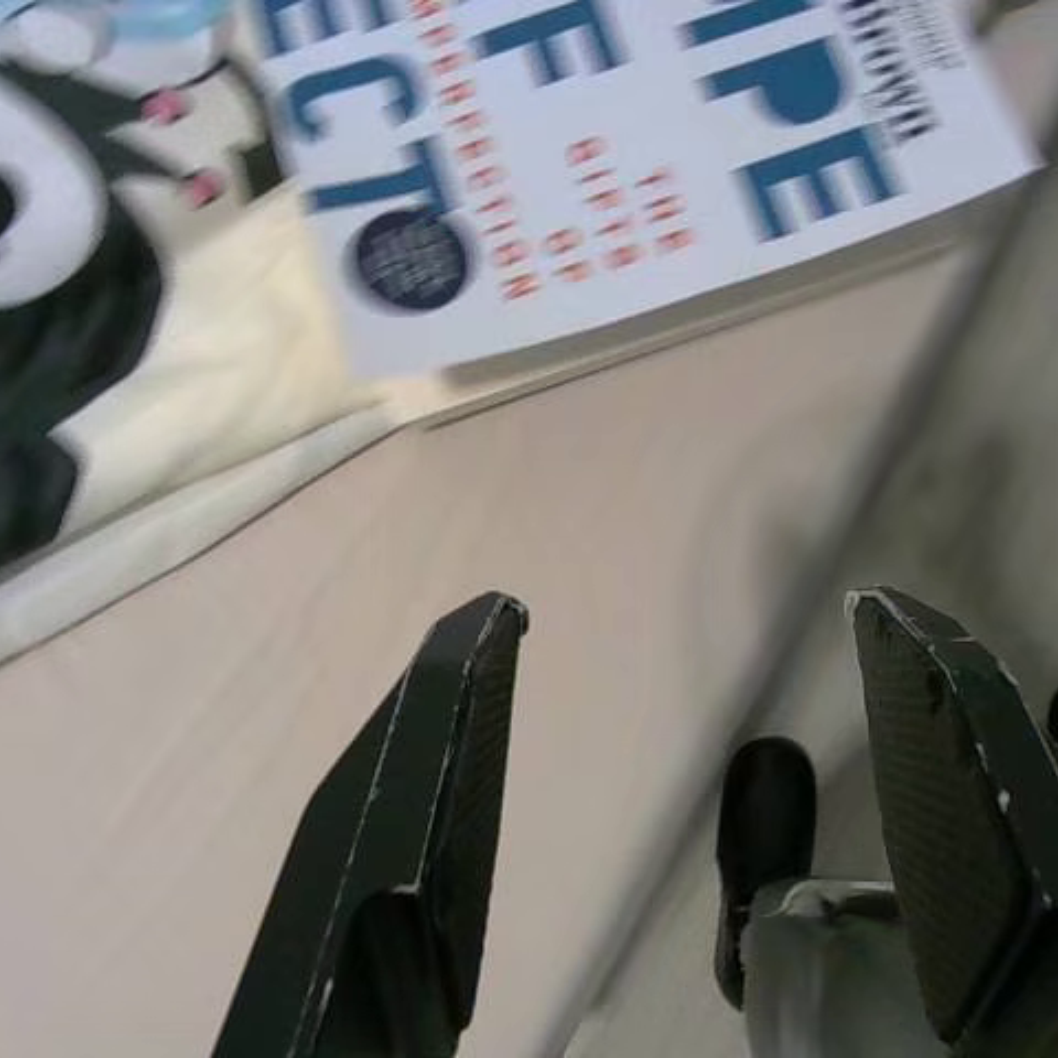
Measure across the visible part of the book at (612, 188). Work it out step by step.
Physical size ≈ 20.6 cm
Edge pixels: (300, 188), (1001, 188)
Size in the image = 1001 − 300 = 701 px
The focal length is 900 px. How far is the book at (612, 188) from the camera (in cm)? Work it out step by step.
Depth = focal length × physical size / size in the image = 900 × 20.6 / 701 = 26.4 cm
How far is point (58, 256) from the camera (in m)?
0.278
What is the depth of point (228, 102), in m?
0.283
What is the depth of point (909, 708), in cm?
9.4
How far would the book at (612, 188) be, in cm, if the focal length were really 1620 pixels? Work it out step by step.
Depth = focal length × physical size / size in the image = 1620 × 20.6 / 701 = 47.6 cm
